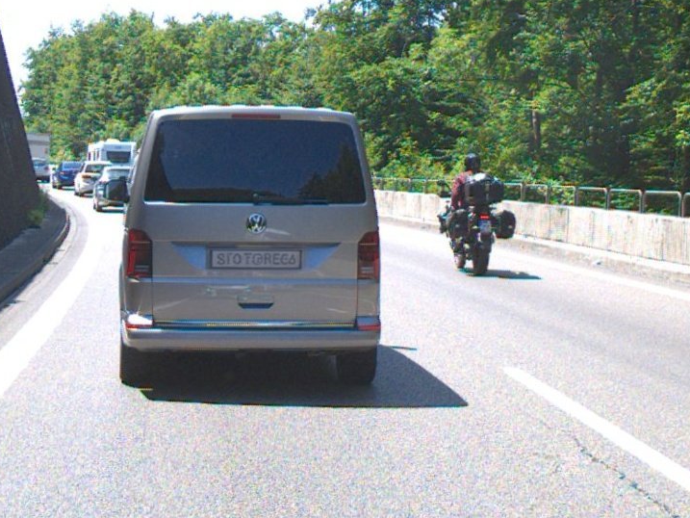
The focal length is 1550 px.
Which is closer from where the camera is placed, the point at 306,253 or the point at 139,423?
the point at 139,423

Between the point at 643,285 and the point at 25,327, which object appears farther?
the point at 643,285

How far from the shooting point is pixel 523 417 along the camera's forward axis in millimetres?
10185

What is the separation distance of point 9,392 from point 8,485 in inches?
128

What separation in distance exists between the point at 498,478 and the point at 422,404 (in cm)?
230

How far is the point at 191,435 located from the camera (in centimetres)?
919

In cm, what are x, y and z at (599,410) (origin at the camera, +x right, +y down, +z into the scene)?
(169, 96, 1054)

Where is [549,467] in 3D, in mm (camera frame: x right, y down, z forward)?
(1083, 1051, 8390)

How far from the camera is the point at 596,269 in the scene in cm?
2537

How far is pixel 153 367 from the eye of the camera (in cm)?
1066

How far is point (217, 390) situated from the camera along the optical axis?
1105 cm

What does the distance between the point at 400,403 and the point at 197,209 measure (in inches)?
72.1

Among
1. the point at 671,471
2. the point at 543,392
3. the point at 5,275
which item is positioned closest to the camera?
the point at 671,471

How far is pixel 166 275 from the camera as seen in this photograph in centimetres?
1021

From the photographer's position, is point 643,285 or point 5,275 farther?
point 643,285

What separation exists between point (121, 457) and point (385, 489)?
5.27 feet

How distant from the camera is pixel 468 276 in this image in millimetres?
23428

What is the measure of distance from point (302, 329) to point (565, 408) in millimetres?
1840

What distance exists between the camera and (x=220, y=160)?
10278mm

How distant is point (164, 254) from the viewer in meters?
10.2

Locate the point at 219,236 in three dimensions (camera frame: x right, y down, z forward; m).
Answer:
(-0.82, -0.14, 10.24)

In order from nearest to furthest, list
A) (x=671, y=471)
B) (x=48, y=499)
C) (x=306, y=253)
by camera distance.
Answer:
(x=48, y=499) < (x=671, y=471) < (x=306, y=253)

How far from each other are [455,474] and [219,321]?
2.68 metres
